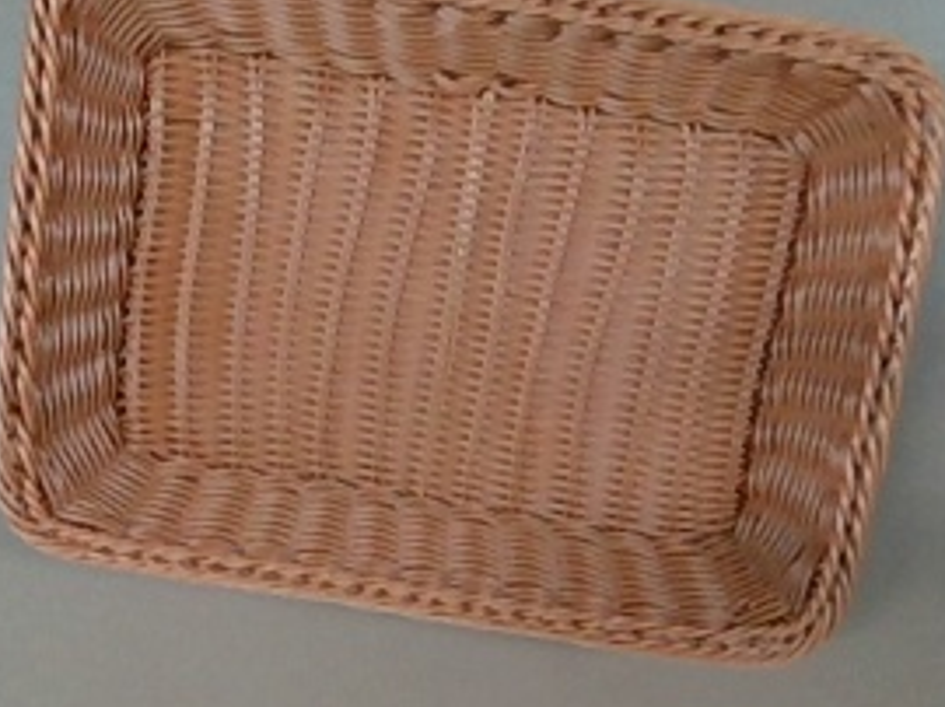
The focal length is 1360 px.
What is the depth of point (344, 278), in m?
0.574
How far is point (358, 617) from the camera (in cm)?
61.0
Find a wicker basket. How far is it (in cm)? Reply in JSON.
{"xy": [449, 288], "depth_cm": 57.5}
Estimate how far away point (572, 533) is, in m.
0.595
